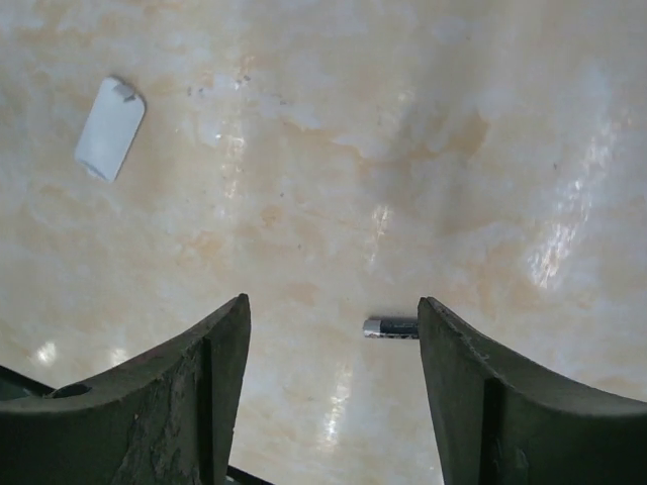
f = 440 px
The estimated depth of the point at (137, 295) from the camera is thirty centimetres.
The point at (509, 260) is at a depth of twenty-one centimetres.
In the depth comparison of the point at (333, 139) and the point at (162, 371), the closer one is the point at (162, 371).
In the real scene, the point at (50, 188) and the point at (333, 139) are separated by twenty centimetres, point to point.
